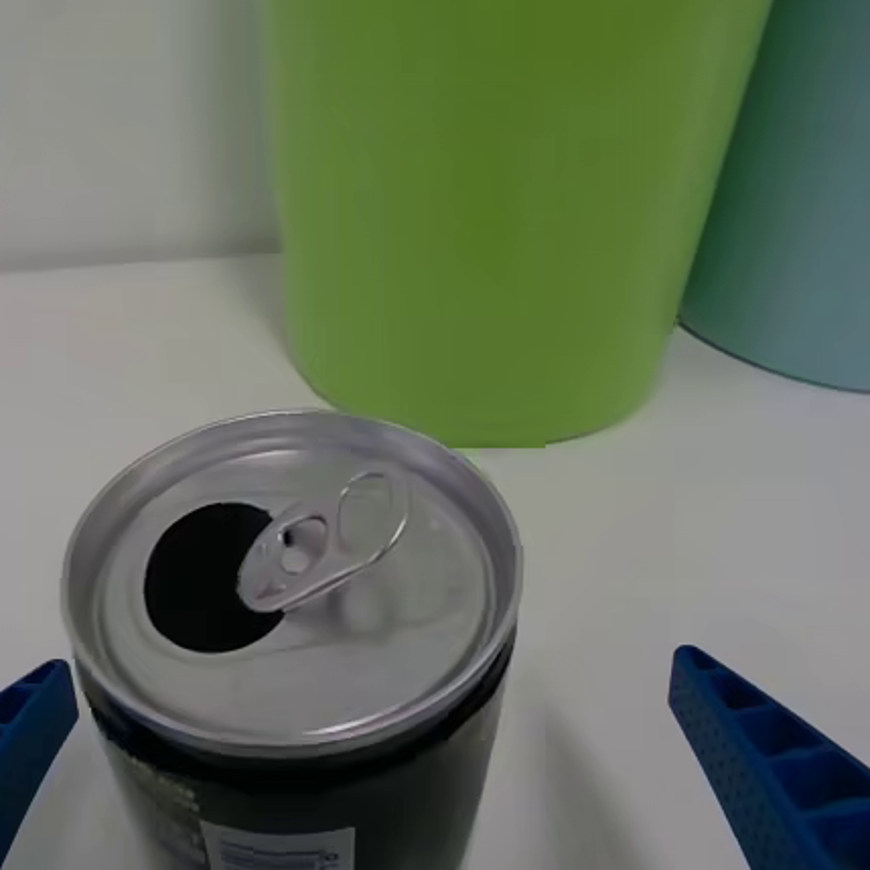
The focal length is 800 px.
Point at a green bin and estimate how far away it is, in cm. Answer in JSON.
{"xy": [503, 104], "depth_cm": 20.6}
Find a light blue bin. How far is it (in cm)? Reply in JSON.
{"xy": [798, 207], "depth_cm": 28.4}
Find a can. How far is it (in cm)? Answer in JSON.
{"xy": [293, 722], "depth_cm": 7.8}
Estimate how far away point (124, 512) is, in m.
0.099
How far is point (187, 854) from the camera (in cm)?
9.2
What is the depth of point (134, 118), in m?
0.348
